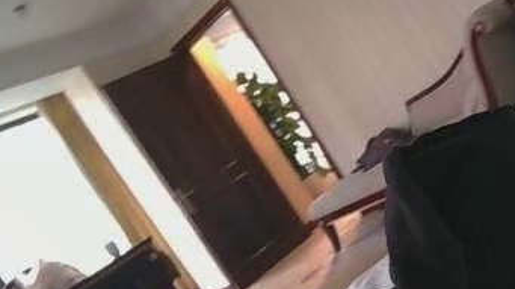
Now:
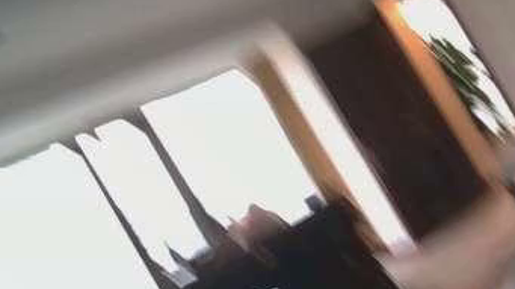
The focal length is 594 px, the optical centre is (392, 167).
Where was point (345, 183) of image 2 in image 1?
[156, 229]
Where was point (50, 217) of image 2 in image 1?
out of view
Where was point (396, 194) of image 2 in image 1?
[213, 236]
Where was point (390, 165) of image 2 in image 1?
[206, 207]
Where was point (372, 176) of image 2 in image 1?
[187, 219]
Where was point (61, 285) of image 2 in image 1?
out of view
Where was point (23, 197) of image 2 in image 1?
out of view
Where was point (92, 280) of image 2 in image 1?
out of view
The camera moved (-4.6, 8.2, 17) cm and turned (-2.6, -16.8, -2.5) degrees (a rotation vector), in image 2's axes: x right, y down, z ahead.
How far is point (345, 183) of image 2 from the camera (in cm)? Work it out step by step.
In image 1: (156, 229)
Lens distortion: small
With the camera's turn undone = (156, 229) rotated by (2.6, 16.8, 2.5) degrees = (340, 192)
Disparity in y = 192 - 183 = 9 px, too small to triangulate
Depth: about 494.5 cm
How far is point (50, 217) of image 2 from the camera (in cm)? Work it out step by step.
In image 1: out of view, so can't triangulate
Depth: about 369.1 cm
